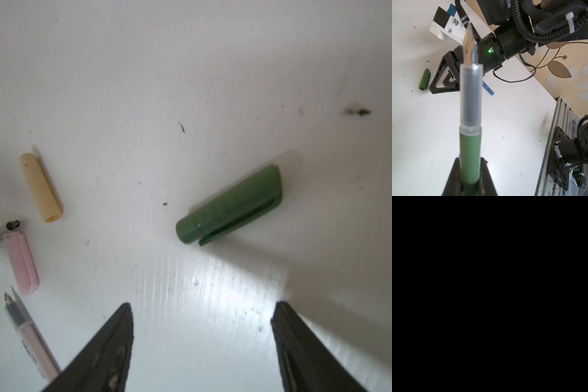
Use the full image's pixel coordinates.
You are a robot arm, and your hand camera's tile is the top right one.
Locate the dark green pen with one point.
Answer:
[470,147]

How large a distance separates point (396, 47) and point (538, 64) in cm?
62.3

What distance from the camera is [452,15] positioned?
0.687 feet

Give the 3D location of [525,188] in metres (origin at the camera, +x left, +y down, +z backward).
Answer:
(-0.082, 0.203, -0.307)

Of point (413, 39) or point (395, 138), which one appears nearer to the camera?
point (395, 138)

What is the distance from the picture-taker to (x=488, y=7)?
177 mm

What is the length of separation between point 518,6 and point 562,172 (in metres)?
0.42

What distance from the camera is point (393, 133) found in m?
0.19

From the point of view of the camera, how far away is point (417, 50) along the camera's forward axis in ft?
0.99

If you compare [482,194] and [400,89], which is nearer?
[482,194]

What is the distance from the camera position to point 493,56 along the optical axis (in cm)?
21.0

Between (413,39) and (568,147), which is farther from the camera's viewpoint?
(568,147)

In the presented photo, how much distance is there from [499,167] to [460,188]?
0.822 feet

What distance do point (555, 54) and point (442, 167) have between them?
2.084 ft

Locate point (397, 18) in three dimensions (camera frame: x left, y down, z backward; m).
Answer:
(0.275, -0.220, -0.311)

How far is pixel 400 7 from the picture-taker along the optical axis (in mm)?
339

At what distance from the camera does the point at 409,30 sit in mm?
317

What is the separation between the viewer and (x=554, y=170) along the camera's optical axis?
1.250ft
